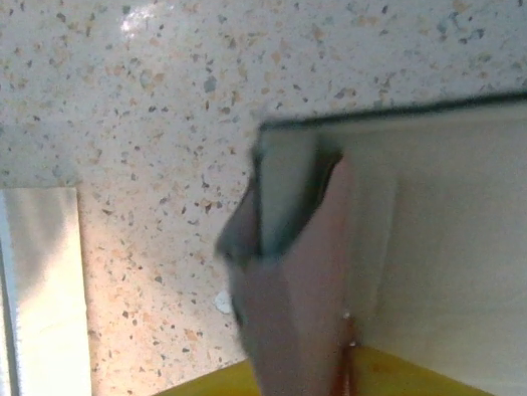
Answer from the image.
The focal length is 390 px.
**Suppose you drive the end effector forward by 0.04 m. Would you still come up short of the white sheet at pixel (40, 315)? (yes/no)**
no

**sideways offset the white sheet at pixel (40, 315) vs gripper
I need it in m.**
left 0.092

